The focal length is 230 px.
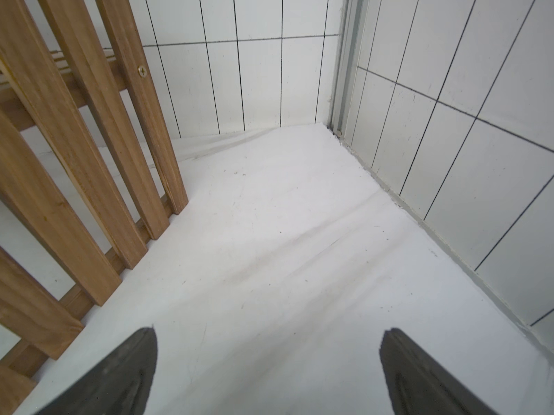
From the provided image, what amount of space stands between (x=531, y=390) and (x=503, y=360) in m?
0.017

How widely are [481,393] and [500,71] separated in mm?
262

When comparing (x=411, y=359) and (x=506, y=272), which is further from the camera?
(x=506, y=272)

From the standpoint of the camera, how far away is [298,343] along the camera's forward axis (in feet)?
0.558

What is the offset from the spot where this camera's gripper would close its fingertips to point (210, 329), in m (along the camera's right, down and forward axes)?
(-0.049, 0.037, 0.082)

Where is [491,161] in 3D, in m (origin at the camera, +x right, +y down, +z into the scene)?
(0.224, -0.045, 0.251)

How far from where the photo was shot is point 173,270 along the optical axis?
8.48 inches

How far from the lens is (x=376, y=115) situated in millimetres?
389

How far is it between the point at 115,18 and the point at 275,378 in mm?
257

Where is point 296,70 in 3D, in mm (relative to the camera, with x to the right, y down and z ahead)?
(35, -234, 425)

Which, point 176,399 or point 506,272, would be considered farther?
point 506,272

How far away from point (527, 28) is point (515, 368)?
25.9 cm

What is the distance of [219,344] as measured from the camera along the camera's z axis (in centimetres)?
16.9

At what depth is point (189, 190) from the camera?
31.1 cm

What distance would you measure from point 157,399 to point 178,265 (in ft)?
0.326

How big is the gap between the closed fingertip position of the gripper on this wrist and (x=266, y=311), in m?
0.097

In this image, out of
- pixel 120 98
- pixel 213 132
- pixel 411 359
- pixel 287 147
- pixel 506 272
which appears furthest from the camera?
pixel 213 132

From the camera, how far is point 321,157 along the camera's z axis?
0.382m

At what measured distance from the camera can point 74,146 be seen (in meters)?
0.145

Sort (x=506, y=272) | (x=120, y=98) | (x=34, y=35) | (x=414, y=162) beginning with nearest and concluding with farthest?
(x=34, y=35) < (x=120, y=98) < (x=506, y=272) < (x=414, y=162)

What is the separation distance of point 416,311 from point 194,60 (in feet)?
1.440

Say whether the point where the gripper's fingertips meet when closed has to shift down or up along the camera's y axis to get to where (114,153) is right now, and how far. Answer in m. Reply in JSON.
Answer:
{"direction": "up", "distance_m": 0.090}

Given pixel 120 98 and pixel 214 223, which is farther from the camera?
pixel 214 223

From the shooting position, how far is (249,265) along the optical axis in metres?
0.221

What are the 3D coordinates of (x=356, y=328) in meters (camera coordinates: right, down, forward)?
(0.060, 0.086, 0.178)

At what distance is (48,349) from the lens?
152 millimetres

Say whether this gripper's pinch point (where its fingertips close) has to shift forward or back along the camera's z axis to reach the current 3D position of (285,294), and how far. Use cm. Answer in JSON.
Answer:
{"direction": "forward", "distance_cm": 10.3}
